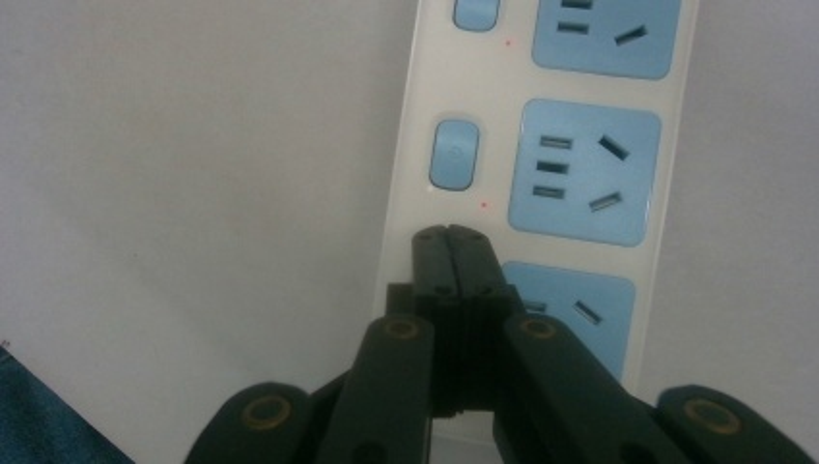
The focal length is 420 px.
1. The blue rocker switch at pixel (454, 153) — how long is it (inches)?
Best guess, 0.7 in.
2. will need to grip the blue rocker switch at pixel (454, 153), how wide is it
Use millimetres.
That'd be about 11 mm.
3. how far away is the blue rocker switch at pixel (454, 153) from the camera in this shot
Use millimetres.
I'd say 109 mm.
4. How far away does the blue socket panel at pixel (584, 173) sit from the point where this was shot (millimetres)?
It's roughly 106 mm from the lens.
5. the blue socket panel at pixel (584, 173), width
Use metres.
Best guess: 0.034 m.
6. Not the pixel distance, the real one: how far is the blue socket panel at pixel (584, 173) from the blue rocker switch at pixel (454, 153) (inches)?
approx 1.3 in
